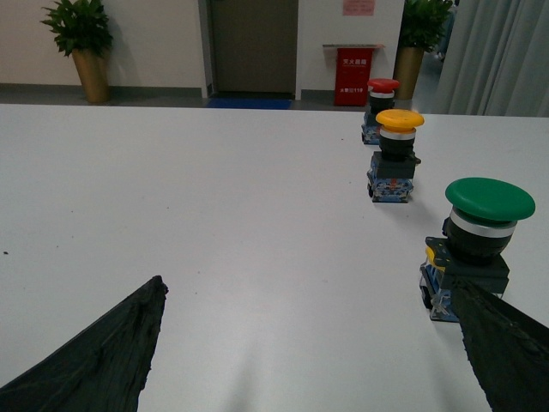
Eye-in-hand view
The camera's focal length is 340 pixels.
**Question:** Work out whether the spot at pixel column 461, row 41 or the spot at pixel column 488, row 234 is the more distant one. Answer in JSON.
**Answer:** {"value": "spot at pixel column 461, row 41"}

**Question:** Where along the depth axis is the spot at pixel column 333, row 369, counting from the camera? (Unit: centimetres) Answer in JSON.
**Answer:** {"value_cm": 17.5}

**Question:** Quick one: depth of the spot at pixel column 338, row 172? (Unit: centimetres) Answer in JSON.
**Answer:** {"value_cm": 36.9}

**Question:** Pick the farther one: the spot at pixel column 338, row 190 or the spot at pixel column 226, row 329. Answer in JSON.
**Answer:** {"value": "spot at pixel column 338, row 190"}

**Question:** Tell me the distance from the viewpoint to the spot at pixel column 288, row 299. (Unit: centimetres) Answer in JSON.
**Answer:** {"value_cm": 21.6}

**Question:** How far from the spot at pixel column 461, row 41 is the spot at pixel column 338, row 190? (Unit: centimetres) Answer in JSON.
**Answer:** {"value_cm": 154.9}

